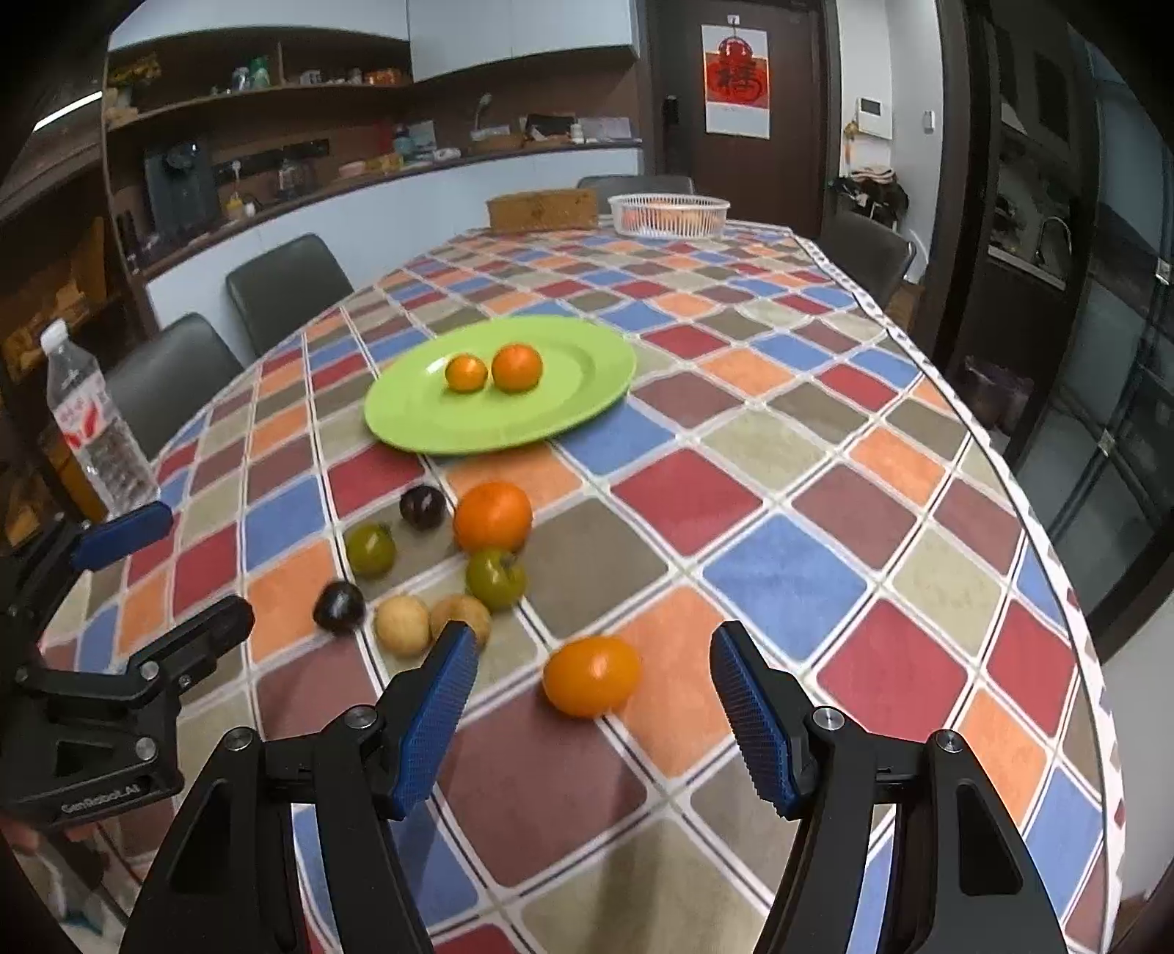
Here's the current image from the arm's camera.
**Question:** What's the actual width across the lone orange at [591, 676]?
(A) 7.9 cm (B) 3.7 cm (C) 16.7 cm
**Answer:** (B)

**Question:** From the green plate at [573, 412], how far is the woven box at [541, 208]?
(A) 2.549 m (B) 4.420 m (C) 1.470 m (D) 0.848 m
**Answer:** (D)

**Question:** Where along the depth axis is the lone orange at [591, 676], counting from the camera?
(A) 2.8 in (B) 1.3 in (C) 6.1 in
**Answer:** (C)

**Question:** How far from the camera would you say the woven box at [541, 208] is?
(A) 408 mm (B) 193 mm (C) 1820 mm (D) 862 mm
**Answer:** (D)

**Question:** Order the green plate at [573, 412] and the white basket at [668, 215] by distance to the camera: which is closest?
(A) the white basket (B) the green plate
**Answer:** (B)

